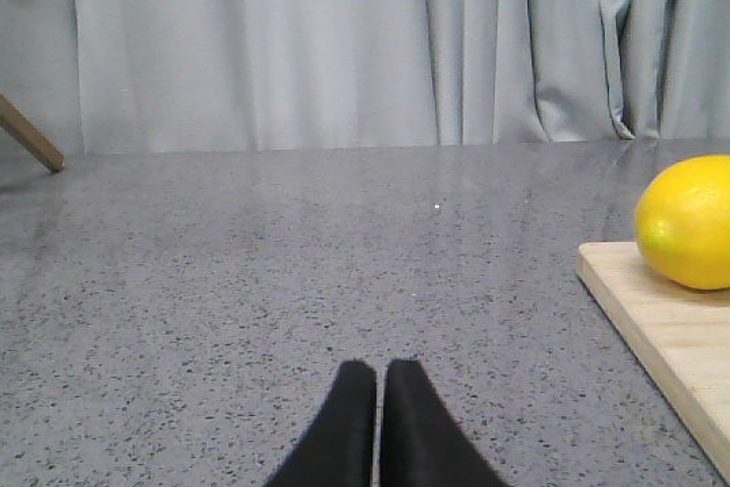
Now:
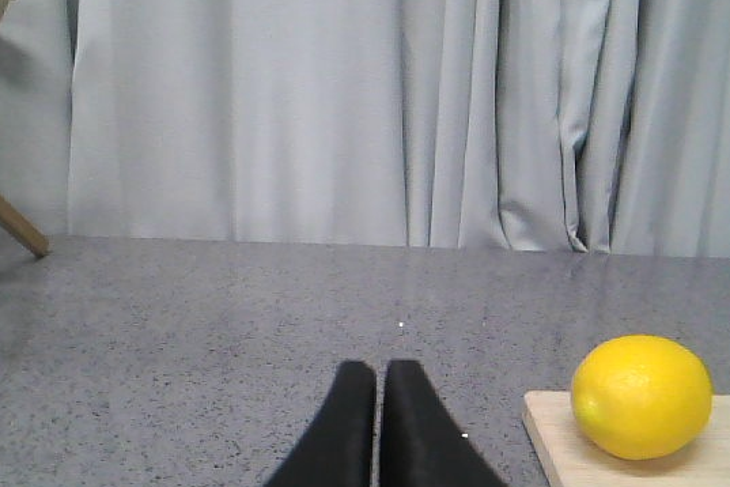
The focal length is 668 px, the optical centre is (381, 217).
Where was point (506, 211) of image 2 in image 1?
[543, 100]
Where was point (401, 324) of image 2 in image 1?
[437, 206]
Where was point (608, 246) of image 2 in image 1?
[657, 131]
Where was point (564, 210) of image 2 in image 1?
[608, 92]
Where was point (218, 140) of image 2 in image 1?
[230, 42]
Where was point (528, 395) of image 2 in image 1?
[582, 246]
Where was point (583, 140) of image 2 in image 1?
[626, 9]
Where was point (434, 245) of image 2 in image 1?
[467, 142]
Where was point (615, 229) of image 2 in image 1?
[664, 111]
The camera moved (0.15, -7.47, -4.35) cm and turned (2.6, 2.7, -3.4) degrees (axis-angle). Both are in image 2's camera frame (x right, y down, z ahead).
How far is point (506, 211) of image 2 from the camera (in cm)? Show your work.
Match in image 1: (543, 100)
Lens distortion: small
Corrected for the turn = (543, 100) rotated by (-2.6, -2.7, 3.4) degrees = (515, 141)
Shift in y = 141 - 211 = -70 px
Pixels from centre = 141 - 217 = -76 px
Depth = (focal length × move down - pixels from centre × move ahead) / shift = (668 × (-7.47) - (-76) × (-4.35)) / (-70) = (-4989.96 - 330.6) / (-70) = -5320.56 / (-70) = 76.0 cm
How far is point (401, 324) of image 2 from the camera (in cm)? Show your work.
Match in image 1: (437, 206)
Lens distortion: small
Corrected for the turn = (437, 206) rotated by (-2.6, -2.7, 3.4) degrees = (405, 239)
Shift in y = 239 - 324 = -85 px
Pixels from centre = 239 - 217 = 22 px
Depth = (focal length × move down - pixels from centre × move ahead) / shift = (668 × (-7.47) - 22 × (-4.35)) / (-85) = (-4989.96 - (-95.7)) / (-85) = -4894.26 / (-85) = 57.6 cm
